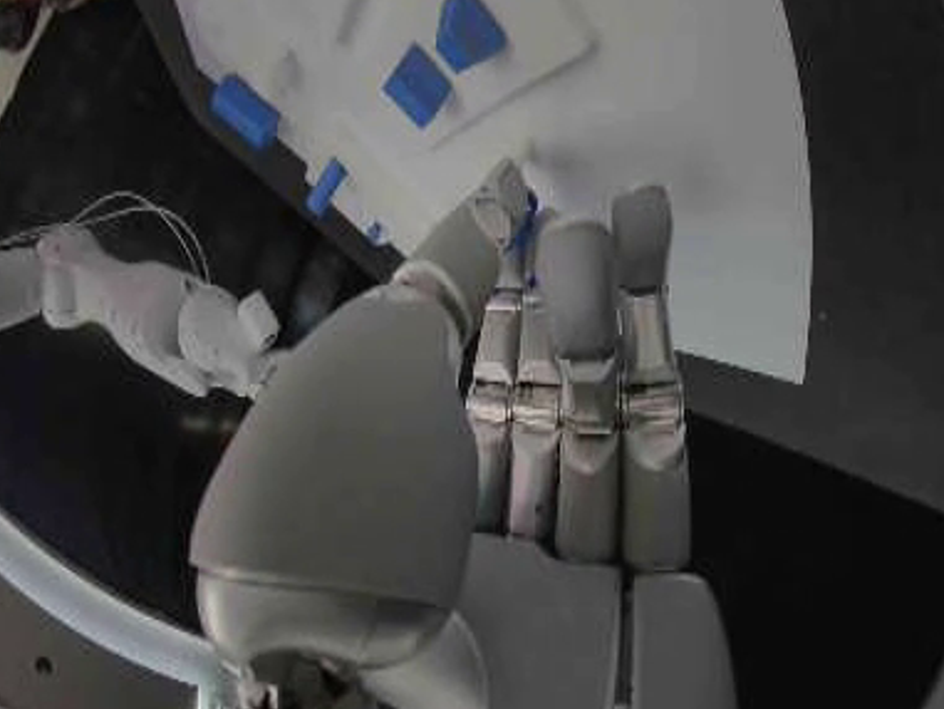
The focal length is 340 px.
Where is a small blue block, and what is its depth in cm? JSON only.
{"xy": [417, 85], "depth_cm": 11.2}
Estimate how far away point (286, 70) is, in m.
0.175
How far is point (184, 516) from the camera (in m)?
1.009
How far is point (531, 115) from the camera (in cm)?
11.7
